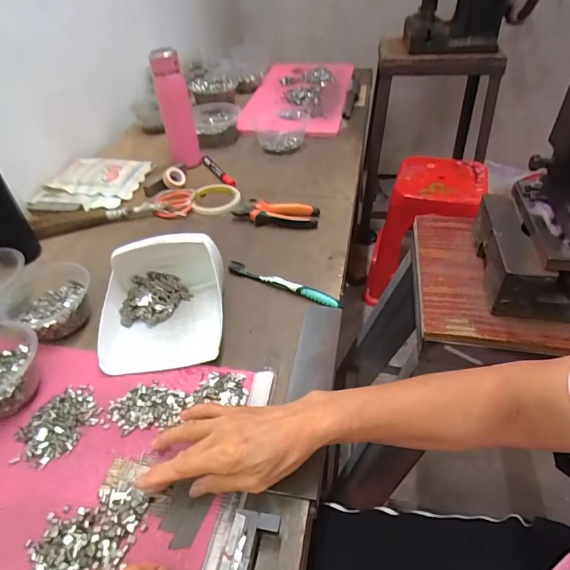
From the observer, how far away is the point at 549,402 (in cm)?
35.4

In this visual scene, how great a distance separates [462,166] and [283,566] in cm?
132.9

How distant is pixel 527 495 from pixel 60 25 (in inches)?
59.49

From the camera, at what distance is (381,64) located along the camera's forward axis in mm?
1470

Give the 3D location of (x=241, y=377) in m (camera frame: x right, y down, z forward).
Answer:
(-0.050, 0.105, 0.474)

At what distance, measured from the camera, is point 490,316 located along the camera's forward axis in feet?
1.925

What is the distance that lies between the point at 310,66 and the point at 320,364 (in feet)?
3.859

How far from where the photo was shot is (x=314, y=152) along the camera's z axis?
0.932 metres

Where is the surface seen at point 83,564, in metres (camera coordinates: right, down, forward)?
(-0.167, 0.230, 0.342)

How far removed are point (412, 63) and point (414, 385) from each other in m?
1.371

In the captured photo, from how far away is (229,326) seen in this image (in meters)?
0.543

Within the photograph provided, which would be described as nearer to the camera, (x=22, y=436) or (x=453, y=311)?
(x=22, y=436)

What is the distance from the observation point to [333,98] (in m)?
1.187

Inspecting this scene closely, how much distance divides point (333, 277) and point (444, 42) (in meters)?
1.233

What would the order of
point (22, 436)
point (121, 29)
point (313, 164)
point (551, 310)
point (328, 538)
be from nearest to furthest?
point (22, 436) → point (328, 538) → point (551, 310) → point (313, 164) → point (121, 29)

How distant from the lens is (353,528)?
1.621ft

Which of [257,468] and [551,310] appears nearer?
[257,468]

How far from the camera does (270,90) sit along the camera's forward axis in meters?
1.217

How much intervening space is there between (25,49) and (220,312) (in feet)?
2.220

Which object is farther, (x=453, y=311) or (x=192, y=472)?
(x=453, y=311)

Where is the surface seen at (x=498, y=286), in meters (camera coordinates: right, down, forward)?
(0.292, 0.001, 0.567)

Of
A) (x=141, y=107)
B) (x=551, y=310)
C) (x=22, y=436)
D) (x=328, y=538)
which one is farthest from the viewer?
(x=141, y=107)

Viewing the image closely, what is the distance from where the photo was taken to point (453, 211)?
1.270m
